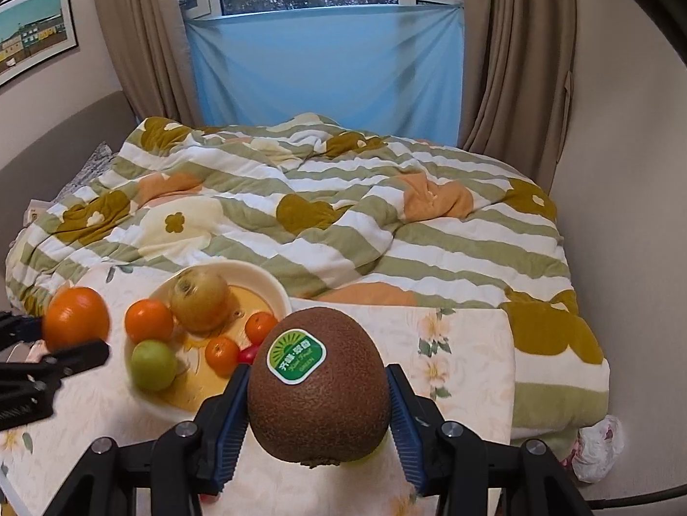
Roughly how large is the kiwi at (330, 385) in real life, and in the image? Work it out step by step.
Actual size: about 4.8 cm
Endpoints: (247, 391), (387, 382)
Apparent size = sqrt((387 - 247)^2 + (391 - 382)^2) = 140 px
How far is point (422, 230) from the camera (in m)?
0.700
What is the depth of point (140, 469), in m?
0.061
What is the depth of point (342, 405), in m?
0.088
